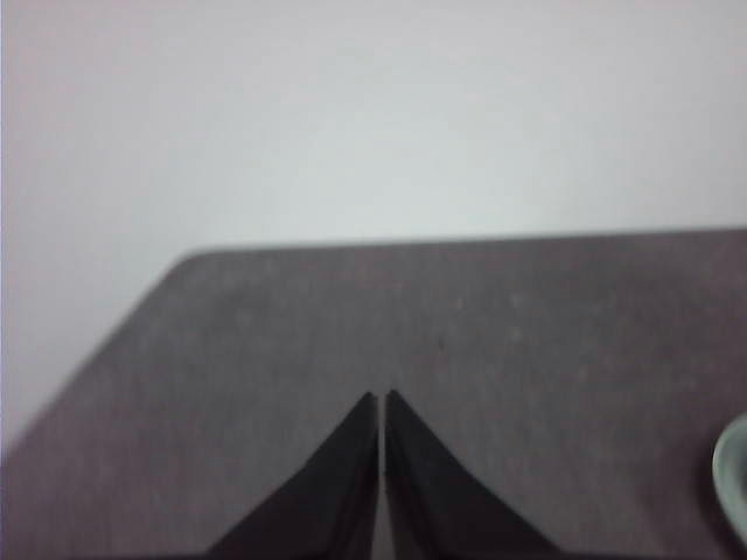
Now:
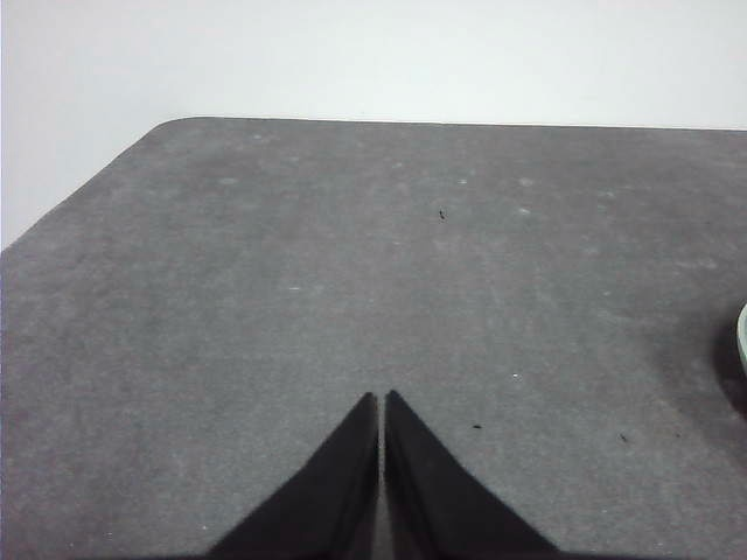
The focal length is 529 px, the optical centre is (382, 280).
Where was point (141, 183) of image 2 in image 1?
[166, 324]
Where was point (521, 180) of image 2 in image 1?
[513, 299]
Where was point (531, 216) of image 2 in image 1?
[523, 338]
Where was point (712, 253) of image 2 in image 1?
[692, 371]
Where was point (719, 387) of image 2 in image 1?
[700, 519]
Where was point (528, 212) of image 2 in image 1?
[519, 334]
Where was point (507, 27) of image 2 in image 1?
[489, 158]
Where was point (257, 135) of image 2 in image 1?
[269, 265]
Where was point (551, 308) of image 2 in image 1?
[543, 440]
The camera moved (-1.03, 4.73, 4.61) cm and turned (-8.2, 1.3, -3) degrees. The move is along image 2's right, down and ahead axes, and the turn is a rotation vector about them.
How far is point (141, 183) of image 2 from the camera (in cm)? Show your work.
Match in image 1: (166, 324)
Lens distortion: small
Corrected for the turn = (166, 324) rotated by (8.2, -1.3, 3) degrees = (152, 236)
Shift in y = 236 - 183 = 53 px
Pixels from centre = 236 - 280 = -44 px
Depth = (focal length × move down - pixels from centre × move ahead) / shift = (529 × 4.73 - (-44) × 4.61) / 53 = (2502.17 - (-202.84)) / 53 = 2705.01 / 53 = 51.0 cm
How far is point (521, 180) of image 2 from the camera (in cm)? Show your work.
Match in image 1: (513, 299)
Lens distortion: small
Corrected for the turn = (513, 299) rotated by (8.2, -1.3, 3) degrees = (502, 230)
Shift in y = 230 - 180 = 50 px
Pixels from centre = 230 - 280 = -50 px
Depth = (focal length × move down - pixels from centre × move ahead) / shift = (529 × 4.73 - (-50) × 4.61) / 50 = (2502.17 - (-230.5)) / 50 = 2732.67 / 50 = 54.7 cm
